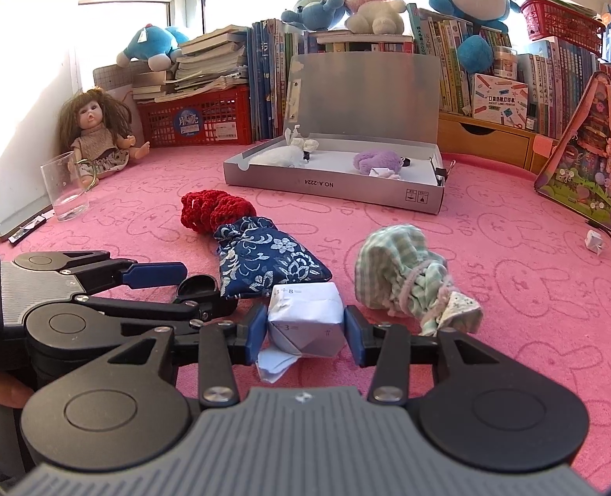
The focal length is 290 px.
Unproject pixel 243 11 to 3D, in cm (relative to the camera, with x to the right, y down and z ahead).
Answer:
(-19.5, -74.2, 67.5)

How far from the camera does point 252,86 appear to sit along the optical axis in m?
0.571

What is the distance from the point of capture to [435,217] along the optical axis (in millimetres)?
312

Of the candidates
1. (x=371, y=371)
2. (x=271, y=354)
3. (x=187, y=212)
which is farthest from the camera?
(x=187, y=212)

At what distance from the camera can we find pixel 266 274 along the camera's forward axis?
7.35 inches

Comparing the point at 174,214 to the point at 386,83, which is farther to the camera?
the point at 386,83

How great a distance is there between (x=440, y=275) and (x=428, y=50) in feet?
1.836

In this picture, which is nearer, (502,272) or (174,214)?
(502,272)

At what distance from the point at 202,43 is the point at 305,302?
2.223 feet

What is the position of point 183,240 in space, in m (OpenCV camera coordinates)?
(-0.129, -0.008, 0.289)

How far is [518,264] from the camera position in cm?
23.1

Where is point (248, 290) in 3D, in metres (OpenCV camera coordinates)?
(-0.036, 0.027, 0.181)

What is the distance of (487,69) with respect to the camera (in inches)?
16.08

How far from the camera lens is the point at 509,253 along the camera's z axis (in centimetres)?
24.6

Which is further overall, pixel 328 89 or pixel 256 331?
pixel 328 89

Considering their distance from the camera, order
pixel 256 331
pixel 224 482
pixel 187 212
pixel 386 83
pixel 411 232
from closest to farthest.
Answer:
pixel 224 482
pixel 256 331
pixel 411 232
pixel 187 212
pixel 386 83

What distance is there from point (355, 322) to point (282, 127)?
59.6 cm

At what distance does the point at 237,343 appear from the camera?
0.306 feet

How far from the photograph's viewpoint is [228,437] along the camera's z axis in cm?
4.4

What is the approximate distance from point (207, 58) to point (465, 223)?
63.8 cm

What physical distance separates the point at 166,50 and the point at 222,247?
0.691 meters

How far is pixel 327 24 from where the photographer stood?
51.5 cm

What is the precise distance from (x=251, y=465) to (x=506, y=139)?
62.4cm
